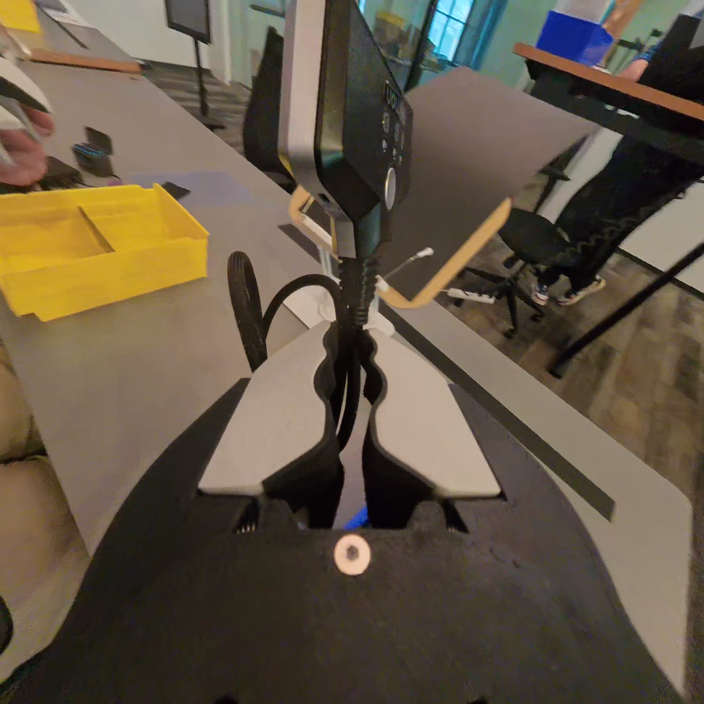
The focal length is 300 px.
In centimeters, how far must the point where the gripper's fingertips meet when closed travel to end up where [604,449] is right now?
69.1

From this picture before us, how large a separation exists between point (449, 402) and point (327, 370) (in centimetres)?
4.0

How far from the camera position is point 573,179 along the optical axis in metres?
3.087

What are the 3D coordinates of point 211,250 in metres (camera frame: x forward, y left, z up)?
(0.688, 0.327, 0.235)

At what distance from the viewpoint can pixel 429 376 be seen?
0.095 metres

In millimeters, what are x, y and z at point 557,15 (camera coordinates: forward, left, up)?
(1133, -787, 1292)

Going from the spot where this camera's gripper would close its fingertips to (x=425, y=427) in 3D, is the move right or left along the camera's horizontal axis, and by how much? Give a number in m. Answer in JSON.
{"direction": "right", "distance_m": 0.019}

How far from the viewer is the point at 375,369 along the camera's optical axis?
3.91 inches

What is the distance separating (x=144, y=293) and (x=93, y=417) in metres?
0.253

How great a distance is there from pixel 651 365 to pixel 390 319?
2.526 metres

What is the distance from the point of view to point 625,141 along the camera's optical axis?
60.34 inches

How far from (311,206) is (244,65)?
5.473m

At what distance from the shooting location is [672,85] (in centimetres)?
111.8

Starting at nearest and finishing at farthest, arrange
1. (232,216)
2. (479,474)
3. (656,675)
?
(656,675) → (479,474) → (232,216)

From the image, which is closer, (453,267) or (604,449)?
(453,267)

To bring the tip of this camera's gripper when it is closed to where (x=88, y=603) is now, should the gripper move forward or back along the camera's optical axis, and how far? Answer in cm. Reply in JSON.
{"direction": "back", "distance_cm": 9.7}

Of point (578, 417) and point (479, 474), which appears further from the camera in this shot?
point (578, 417)

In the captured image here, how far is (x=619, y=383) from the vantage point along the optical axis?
189.6 cm

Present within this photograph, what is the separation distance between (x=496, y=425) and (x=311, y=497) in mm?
52

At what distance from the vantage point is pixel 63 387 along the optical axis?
1.357 feet

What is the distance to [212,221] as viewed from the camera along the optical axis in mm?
766

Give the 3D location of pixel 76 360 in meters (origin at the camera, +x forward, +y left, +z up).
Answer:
(0.444, 0.414, -0.012)

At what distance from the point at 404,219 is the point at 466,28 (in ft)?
21.825

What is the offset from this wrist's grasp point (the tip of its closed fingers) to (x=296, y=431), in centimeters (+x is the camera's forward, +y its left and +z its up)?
(-6.8, 1.5, -3.1)

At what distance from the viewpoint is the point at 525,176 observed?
43.4 cm

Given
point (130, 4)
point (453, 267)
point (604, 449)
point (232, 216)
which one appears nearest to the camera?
point (453, 267)

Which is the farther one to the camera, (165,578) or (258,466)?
(258,466)
